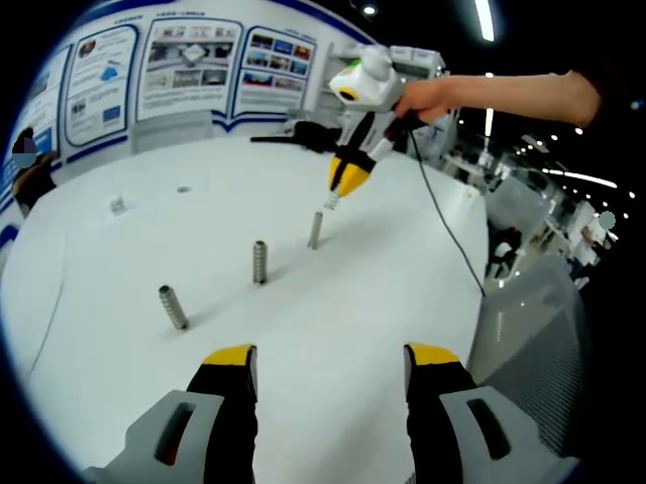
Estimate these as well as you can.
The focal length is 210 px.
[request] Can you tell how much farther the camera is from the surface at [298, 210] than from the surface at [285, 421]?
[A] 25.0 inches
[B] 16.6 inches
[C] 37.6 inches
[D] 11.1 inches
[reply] [D]
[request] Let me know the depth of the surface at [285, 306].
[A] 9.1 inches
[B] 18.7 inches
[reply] [A]
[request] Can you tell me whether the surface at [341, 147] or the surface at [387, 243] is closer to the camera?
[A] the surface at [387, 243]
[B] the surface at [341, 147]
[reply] [B]
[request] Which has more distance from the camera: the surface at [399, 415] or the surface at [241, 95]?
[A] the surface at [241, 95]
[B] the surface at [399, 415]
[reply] [A]
